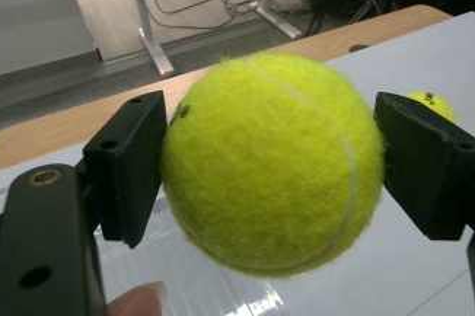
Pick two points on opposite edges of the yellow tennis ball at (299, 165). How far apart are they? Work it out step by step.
Real size ≈ 6.7 cm
Opposite edges: (162, 165), (382, 165)
Size in the image = 382 - 162 = 220 px
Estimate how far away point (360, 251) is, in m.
0.265
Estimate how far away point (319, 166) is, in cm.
8.2
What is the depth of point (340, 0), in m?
1.795
